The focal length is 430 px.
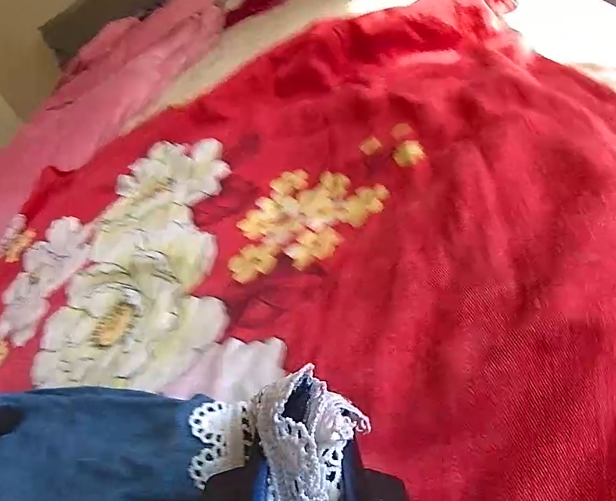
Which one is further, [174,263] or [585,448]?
[174,263]

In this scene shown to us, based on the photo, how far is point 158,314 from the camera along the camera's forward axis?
229mm

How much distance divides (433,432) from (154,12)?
1.701 metres

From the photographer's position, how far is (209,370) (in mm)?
171

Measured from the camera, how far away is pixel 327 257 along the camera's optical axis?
19.9 centimetres

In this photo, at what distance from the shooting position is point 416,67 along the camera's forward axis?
0.321 meters

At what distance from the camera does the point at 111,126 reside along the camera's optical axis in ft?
2.633

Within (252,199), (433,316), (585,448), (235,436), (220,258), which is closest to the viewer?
(585,448)

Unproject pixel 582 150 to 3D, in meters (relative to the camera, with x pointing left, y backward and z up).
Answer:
(-0.117, -0.153, 0.049)

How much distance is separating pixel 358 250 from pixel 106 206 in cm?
30.6

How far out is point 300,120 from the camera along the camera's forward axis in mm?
332

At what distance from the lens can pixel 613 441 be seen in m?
0.085

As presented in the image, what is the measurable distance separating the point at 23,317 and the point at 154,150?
0.208 metres

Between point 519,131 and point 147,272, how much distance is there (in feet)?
0.767

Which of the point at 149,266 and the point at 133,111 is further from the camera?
the point at 133,111

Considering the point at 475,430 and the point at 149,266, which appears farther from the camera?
the point at 149,266

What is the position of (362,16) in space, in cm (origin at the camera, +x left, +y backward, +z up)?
(-4.9, -34.9, 21.9)

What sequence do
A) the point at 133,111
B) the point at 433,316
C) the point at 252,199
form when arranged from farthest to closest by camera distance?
the point at 133,111, the point at 252,199, the point at 433,316

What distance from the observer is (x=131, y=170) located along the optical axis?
1.351ft

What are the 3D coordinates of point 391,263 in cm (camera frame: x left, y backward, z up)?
(-3.2, -16.3, -0.5)

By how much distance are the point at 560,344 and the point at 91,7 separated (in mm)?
2481

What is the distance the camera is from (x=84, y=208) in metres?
0.411

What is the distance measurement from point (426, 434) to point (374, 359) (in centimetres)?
3.2
